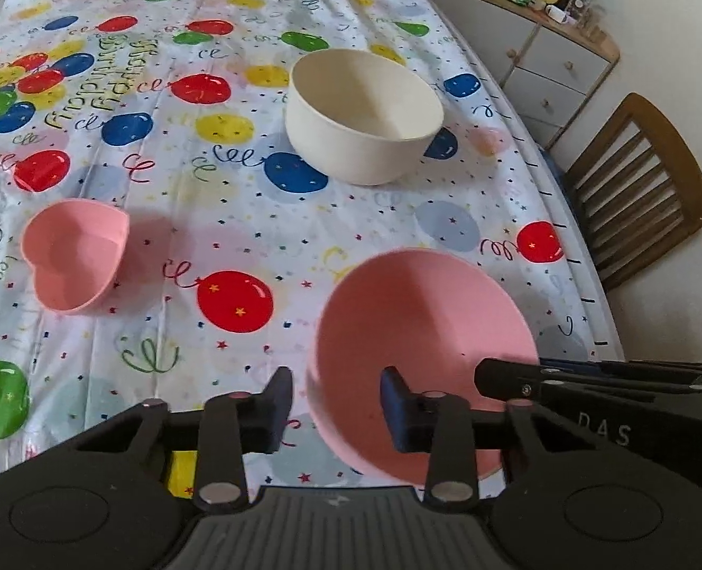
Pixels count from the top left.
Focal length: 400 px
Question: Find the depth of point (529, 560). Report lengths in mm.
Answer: 42 mm or so.

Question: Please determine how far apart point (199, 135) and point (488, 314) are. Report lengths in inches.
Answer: Just about 9.1 in.

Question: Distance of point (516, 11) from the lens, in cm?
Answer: I'd say 66.1 cm.

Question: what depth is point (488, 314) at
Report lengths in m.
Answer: I'd estimate 0.190 m.

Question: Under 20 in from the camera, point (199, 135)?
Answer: yes

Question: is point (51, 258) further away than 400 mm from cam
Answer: no

